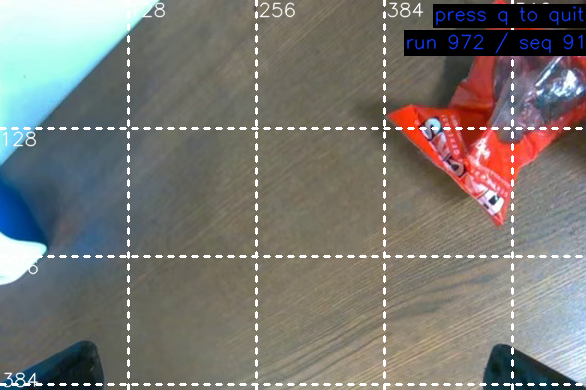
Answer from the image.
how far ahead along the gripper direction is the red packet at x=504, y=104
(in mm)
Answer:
226 mm forward.
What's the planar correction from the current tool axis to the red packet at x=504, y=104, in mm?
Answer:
154 mm to the right and 28 mm up, then it's aligned.
